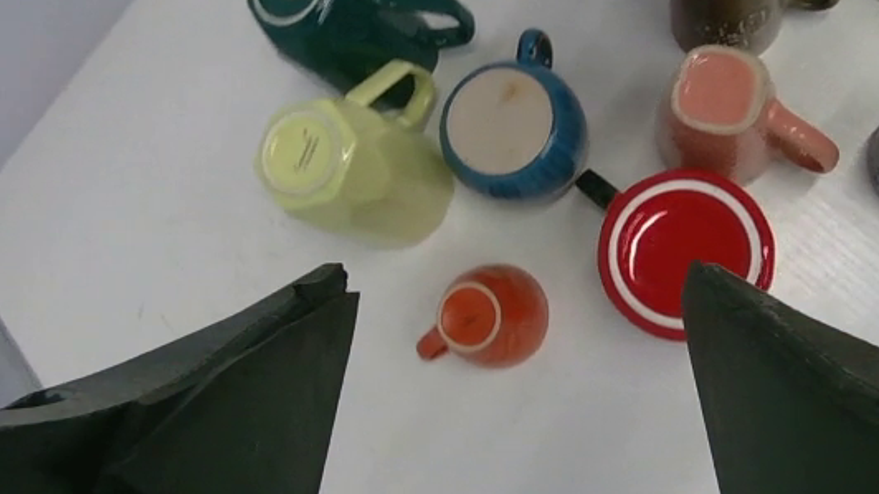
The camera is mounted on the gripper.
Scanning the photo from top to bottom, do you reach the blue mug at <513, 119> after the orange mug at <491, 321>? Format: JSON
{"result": "no"}
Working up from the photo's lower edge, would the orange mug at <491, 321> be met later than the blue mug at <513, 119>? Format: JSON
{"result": "no"}
